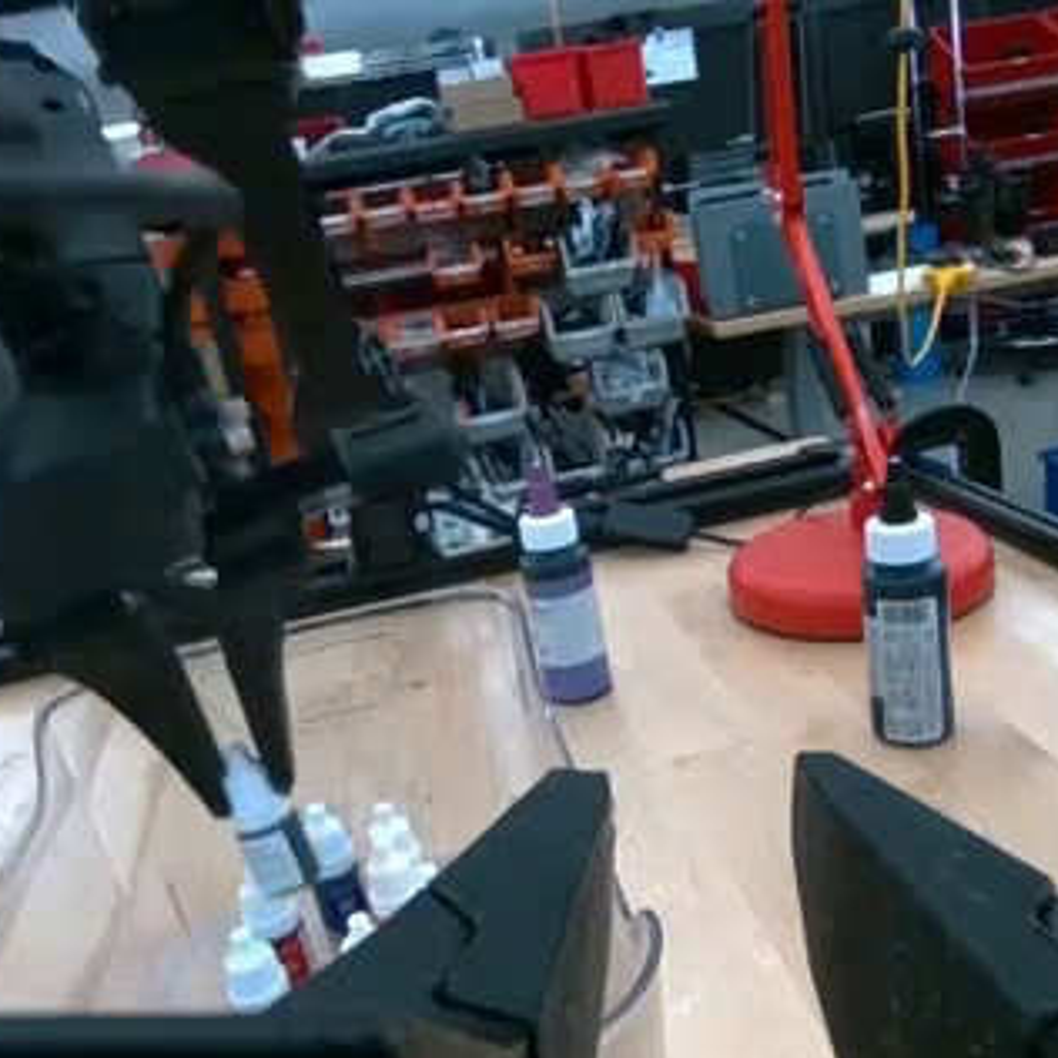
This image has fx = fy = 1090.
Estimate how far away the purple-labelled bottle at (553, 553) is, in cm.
54.7
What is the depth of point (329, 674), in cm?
66.1
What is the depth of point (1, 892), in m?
0.479
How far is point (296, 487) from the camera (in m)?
0.301
